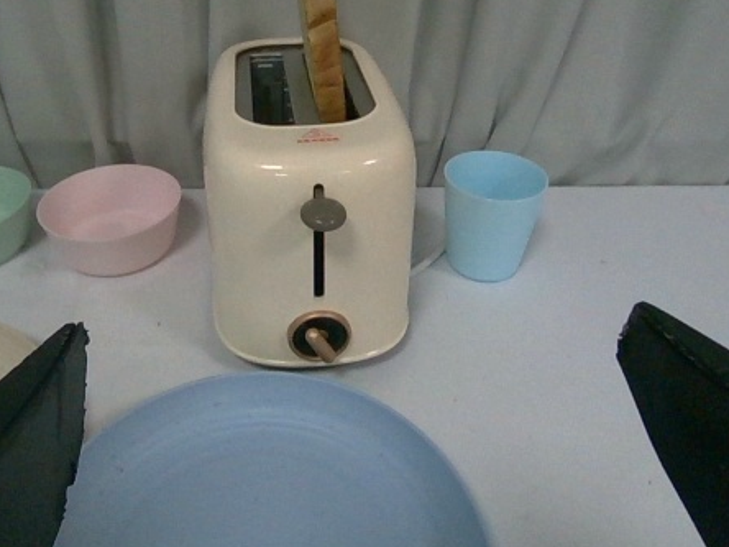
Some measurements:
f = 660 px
From the wrist camera's view, if the gripper slides left, is it moving toward or away from the light blue cup?
A: toward B: away from
B
If the light blue cup rolls and bumps the toaster, does the toaster get pushed left or right as the camera sees it?
A: left B: right
A
